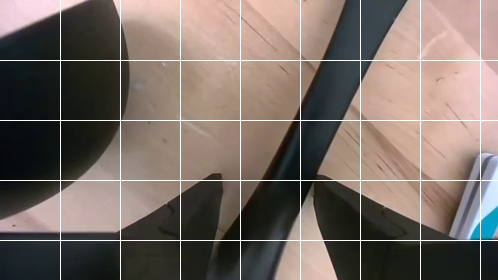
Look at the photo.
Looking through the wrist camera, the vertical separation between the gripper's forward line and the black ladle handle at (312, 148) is 1.9 cm up.
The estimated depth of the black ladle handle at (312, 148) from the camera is 9.9 cm.
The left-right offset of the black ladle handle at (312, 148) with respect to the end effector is 1.5 cm to the right.
